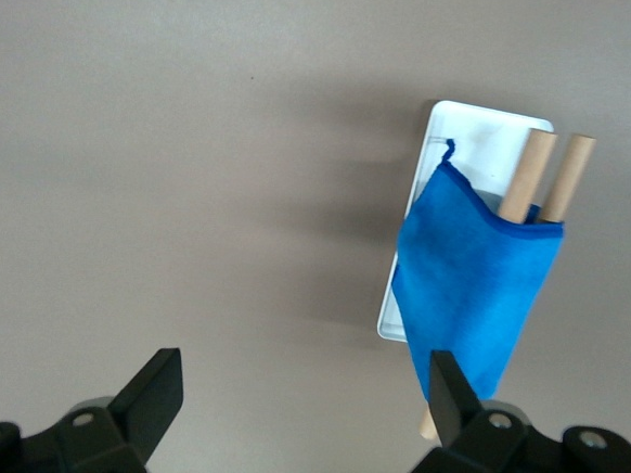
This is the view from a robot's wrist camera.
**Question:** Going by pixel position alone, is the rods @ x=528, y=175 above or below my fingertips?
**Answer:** Above.

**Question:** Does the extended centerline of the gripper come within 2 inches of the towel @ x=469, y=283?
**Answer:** No.

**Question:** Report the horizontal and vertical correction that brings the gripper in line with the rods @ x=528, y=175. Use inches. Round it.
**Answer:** 6 inches right, 3 inches up.

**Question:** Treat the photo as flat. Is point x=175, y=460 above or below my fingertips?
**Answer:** Below.

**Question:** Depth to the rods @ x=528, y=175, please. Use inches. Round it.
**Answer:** Roughly 11 inches.

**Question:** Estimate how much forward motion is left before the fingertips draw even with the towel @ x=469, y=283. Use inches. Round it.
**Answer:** Roughly 5 inches.

